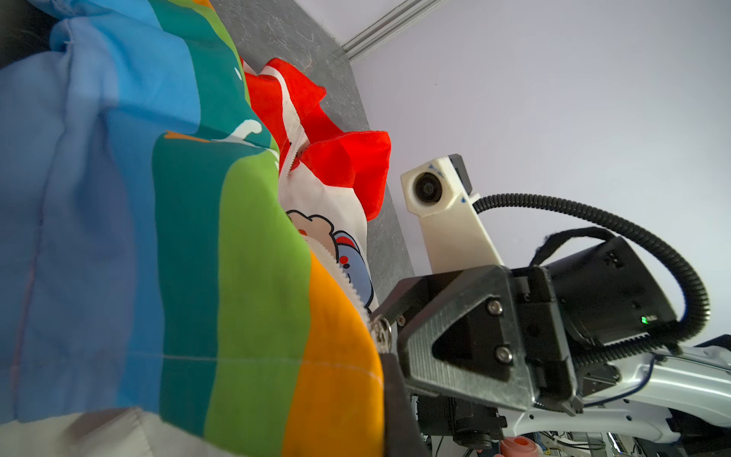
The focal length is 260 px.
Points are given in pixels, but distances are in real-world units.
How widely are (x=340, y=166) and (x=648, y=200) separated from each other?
67.0 centimetres

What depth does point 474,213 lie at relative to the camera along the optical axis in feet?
0.524

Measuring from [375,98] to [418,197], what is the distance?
0.631 m

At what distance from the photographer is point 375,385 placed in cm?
7.0

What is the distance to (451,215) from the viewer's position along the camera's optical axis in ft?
0.542

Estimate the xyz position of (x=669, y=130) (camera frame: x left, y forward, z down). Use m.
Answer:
(-0.616, 0.526, -0.184)

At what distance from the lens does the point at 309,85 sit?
1.016 ft

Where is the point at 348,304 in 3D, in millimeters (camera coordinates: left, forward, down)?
(7, 80, 23)

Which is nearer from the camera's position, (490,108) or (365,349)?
(365,349)

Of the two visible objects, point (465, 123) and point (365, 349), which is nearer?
point (365, 349)

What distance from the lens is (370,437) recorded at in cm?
6.3

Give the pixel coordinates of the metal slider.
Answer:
(381, 330)

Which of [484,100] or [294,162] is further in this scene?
[484,100]

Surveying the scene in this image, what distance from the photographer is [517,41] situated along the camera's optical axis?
59.5 centimetres

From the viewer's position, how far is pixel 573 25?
554mm

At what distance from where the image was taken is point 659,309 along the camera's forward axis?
0.153m

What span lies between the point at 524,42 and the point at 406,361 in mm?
747

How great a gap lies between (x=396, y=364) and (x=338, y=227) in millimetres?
236
